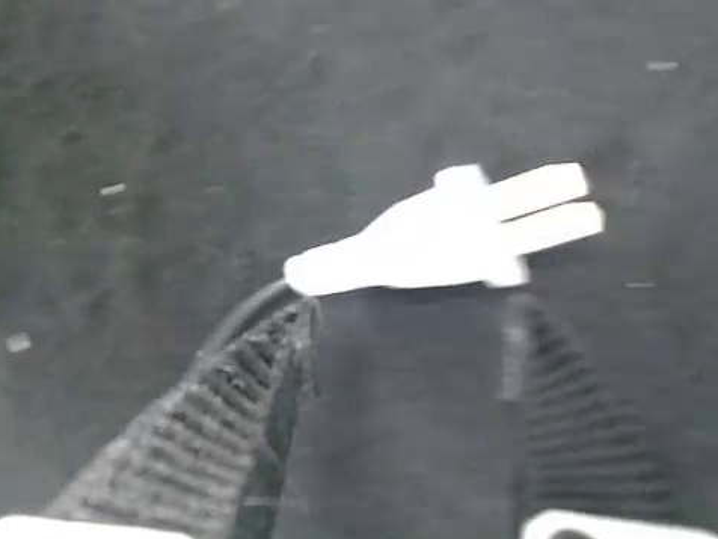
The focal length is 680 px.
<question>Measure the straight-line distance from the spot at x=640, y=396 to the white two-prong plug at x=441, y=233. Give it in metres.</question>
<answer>0.050</answer>
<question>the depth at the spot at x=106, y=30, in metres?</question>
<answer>0.127</answer>
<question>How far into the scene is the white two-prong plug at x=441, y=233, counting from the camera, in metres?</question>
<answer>0.127</answer>
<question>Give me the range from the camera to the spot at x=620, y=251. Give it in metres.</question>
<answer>0.127</answer>
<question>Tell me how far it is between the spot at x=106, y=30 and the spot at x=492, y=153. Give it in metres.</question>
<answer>0.075</answer>
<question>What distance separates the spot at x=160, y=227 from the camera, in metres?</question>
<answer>0.137</answer>
